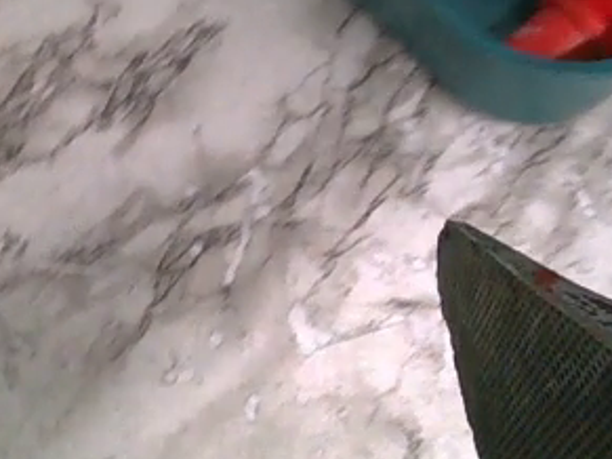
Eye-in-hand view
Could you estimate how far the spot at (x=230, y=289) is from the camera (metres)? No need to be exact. about 0.31m
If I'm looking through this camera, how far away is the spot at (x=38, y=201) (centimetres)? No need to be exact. about 32cm
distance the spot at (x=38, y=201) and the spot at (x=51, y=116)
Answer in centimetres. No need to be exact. about 4cm
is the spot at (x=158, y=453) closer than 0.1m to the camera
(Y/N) N
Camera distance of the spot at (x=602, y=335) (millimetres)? about 98mm
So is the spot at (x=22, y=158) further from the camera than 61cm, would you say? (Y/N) N
